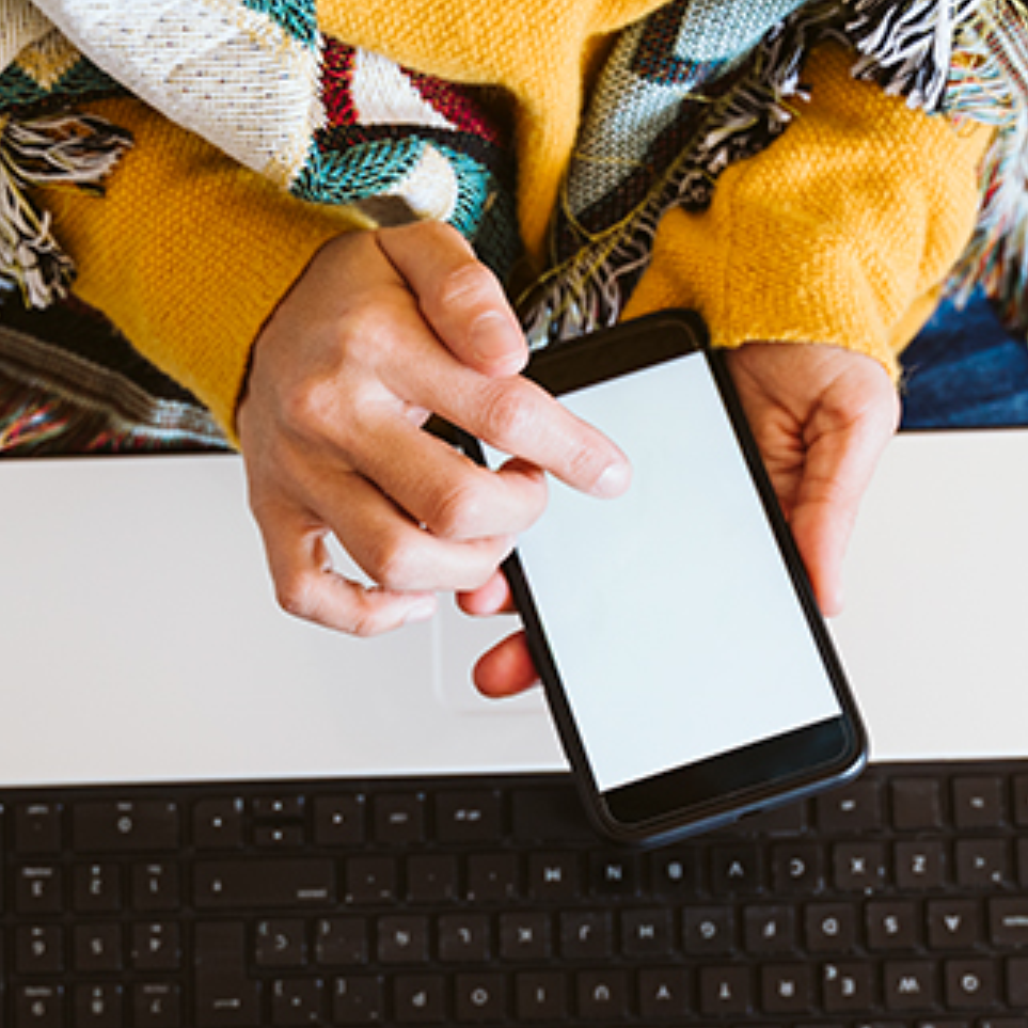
how big is the smartphone lengthwise
I need it in mm. Format: JSON
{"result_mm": 138}
The smartphone less wide than 60 millimetres? Format: JSON
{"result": false}
Tell me the distance from the viewpoint to the sweater sleeve at 827,225. I need it in mm. Format: JSON
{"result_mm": 668}
